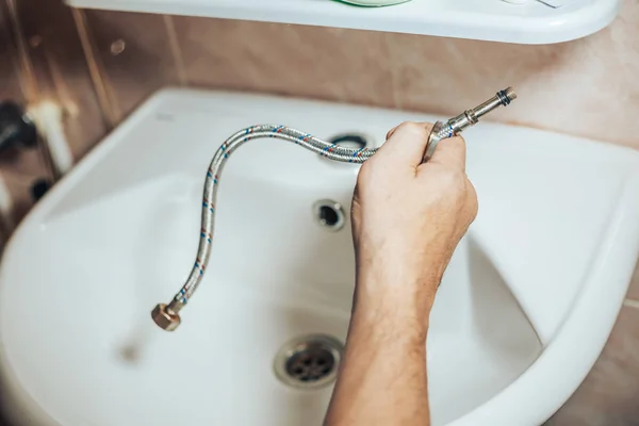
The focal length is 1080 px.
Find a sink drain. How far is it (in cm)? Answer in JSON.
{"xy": [309, 361], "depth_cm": 98.7}
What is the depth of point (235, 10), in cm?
85.7
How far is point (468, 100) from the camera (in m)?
0.955
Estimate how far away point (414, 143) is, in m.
0.771
